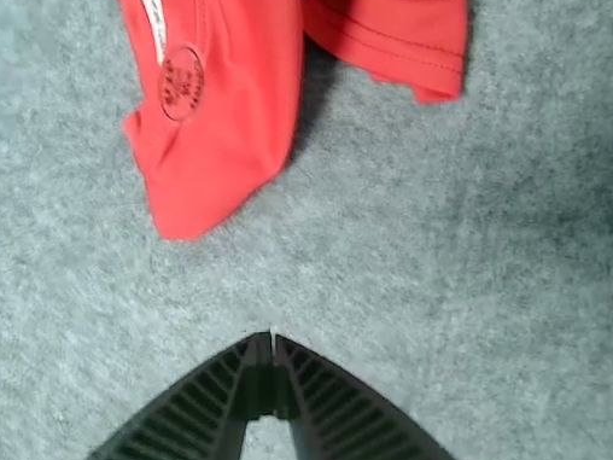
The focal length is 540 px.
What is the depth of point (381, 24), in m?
0.22
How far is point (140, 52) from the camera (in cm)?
26.3
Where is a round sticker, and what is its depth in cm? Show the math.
Position in the image: (181, 80)
Endpoints: (181, 46), (181, 120)
Size in the image = 120 − 46 = 74 px
True size ≈ 3.3 cm
Depth = focal length × true size / size in the image = 540 × 3.3 / 74 = 24.1 cm
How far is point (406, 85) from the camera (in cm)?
24.1
